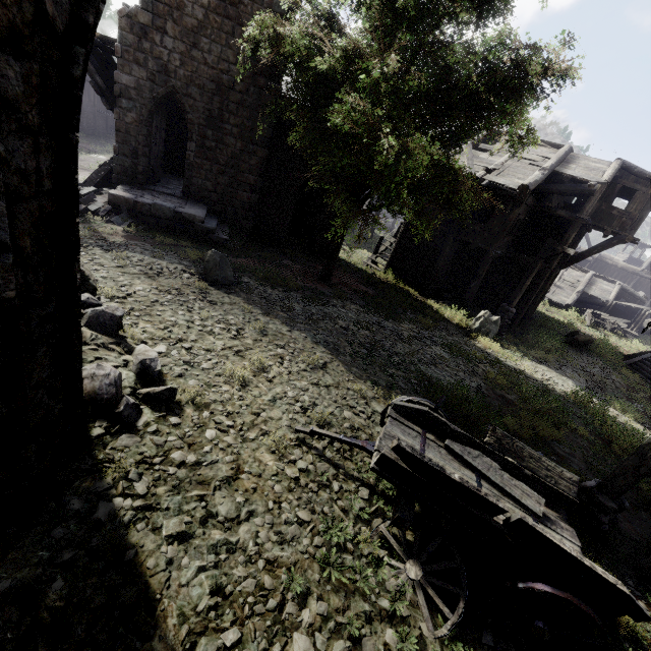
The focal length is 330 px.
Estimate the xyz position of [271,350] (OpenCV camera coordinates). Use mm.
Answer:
(-1246, 571, 7453)

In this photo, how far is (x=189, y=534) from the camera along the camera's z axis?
337 centimetres

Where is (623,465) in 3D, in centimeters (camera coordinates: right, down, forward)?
(507, 238, 554)

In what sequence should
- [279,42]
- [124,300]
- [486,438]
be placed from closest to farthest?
[486,438] → [124,300] → [279,42]

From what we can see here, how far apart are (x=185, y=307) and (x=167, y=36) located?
11472 mm

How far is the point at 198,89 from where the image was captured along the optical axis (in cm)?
1312

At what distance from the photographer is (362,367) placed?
826 cm

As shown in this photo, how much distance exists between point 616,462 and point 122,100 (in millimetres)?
20664

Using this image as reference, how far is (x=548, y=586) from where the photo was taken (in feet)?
11.1

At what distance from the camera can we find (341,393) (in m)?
6.93

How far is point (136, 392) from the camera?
4.74 metres

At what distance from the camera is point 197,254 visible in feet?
38.1

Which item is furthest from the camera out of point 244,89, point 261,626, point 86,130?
point 86,130

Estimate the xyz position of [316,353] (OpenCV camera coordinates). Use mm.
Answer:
(-216, 700, 8141)

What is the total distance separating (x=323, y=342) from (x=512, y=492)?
212 inches

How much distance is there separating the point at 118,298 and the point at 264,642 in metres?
6.74

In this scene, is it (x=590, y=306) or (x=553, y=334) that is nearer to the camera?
(x=553, y=334)

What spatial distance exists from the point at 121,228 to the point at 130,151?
4.21 metres

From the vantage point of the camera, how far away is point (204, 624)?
9.12 ft

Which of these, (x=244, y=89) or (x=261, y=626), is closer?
(x=261, y=626)

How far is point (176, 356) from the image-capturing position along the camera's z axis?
19.5ft

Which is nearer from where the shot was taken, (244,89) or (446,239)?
(244,89)

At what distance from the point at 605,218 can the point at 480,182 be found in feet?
25.4
